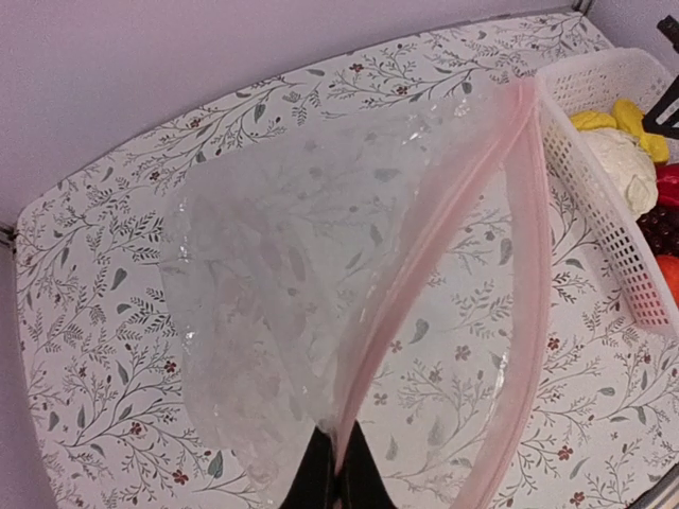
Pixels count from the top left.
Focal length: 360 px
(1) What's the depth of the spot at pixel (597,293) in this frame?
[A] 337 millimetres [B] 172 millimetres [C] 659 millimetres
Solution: A
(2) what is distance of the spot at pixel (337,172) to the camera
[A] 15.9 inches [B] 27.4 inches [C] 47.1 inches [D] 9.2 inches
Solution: A
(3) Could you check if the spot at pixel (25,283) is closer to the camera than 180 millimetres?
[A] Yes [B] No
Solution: B
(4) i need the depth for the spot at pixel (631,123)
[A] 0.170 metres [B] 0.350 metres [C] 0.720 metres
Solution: B
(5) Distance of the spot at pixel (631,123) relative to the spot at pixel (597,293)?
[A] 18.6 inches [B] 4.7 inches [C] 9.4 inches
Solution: C
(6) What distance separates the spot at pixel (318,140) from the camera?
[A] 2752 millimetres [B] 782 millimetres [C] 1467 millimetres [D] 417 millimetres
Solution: D
